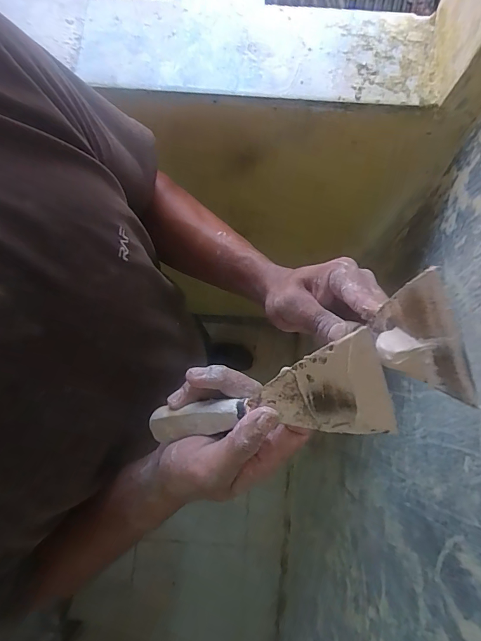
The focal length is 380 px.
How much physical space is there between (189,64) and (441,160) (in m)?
0.349

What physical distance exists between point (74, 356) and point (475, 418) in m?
0.378

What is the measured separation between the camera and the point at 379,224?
0.641m

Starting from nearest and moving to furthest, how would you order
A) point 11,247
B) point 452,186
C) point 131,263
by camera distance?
1. point 11,247
2. point 131,263
3. point 452,186

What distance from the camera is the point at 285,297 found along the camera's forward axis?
0.976 ft

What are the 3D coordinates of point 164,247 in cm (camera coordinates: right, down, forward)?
(-8.8, -8.3, 43.2)

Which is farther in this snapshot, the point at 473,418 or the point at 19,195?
the point at 473,418

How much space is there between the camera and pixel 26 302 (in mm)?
220

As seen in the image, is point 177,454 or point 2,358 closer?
point 2,358

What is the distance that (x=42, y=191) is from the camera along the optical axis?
229 mm

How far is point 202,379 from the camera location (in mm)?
258

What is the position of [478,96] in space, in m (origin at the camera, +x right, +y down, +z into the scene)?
(0.252, -0.238, 0.400)

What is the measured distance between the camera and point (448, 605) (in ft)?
1.302

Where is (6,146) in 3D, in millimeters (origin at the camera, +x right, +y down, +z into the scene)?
(-134, -99, 215)

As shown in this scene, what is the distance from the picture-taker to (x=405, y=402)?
0.535 m

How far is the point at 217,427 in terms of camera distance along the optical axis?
0.261 meters

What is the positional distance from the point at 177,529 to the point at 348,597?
3.017 feet

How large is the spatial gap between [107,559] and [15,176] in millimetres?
323

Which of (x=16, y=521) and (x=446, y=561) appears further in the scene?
(x=446, y=561)

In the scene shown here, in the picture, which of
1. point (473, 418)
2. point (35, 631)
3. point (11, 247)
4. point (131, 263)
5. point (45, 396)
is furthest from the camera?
point (35, 631)

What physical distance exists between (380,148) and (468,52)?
137mm

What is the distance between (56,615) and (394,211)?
4.876 feet

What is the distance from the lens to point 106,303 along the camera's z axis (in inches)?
10.82
